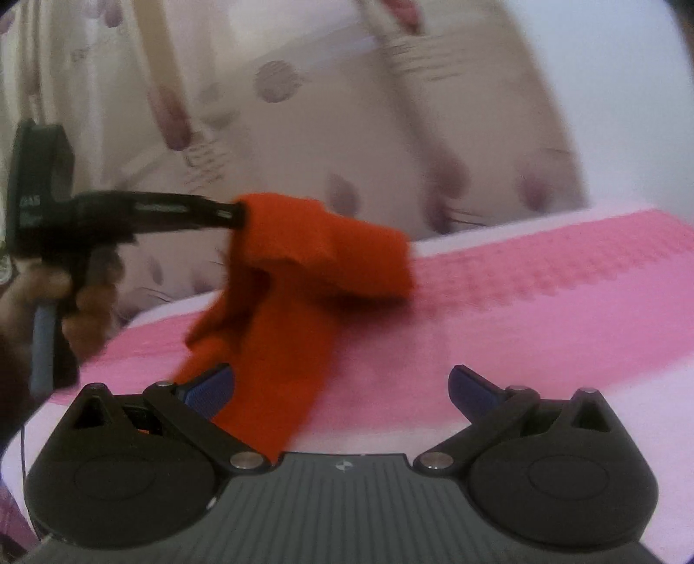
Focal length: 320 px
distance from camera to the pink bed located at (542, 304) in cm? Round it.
27 cm.
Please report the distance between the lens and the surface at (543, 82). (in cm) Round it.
31 cm.
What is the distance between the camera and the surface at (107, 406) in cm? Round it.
6 cm.
